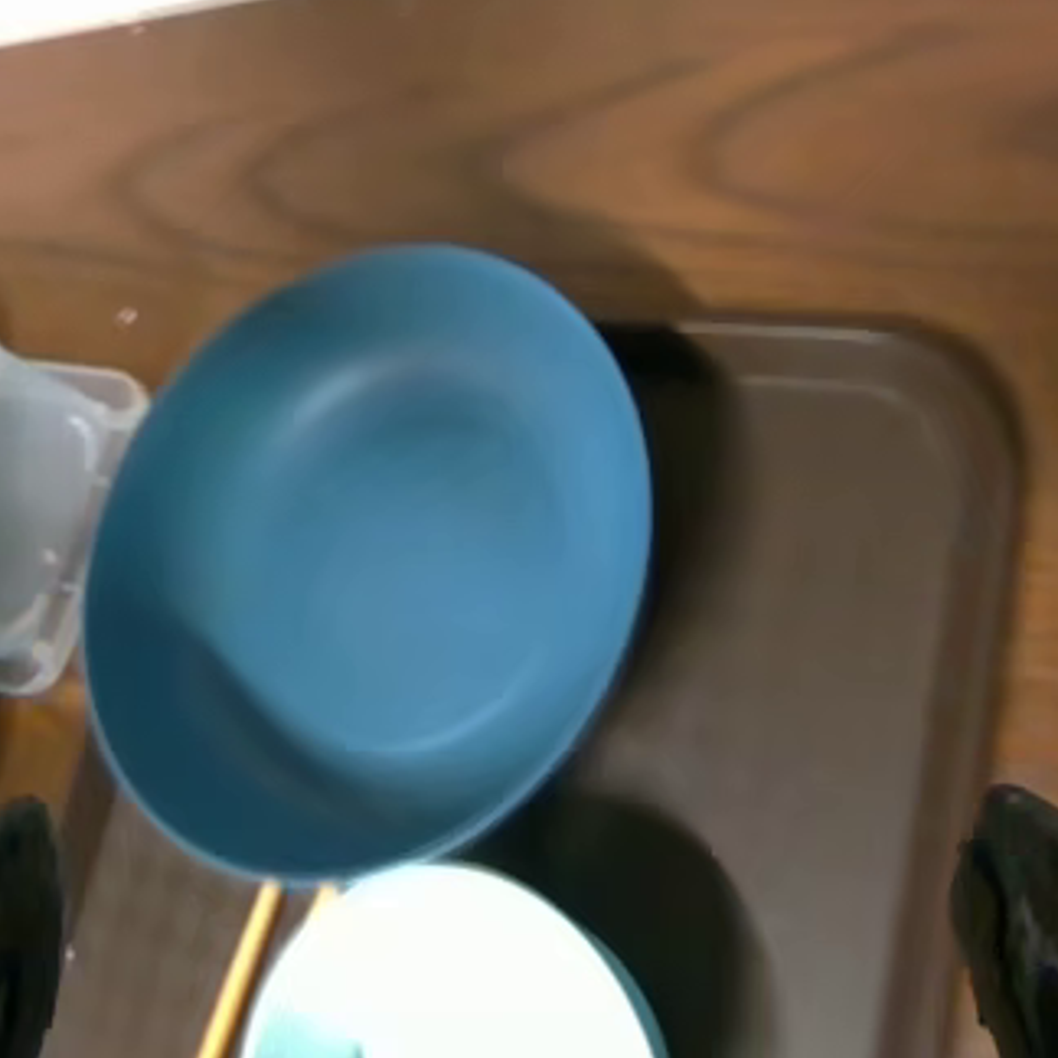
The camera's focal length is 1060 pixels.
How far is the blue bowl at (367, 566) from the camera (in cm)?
33.5
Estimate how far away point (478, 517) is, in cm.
35.7
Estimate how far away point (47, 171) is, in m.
0.53
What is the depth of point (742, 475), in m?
0.33
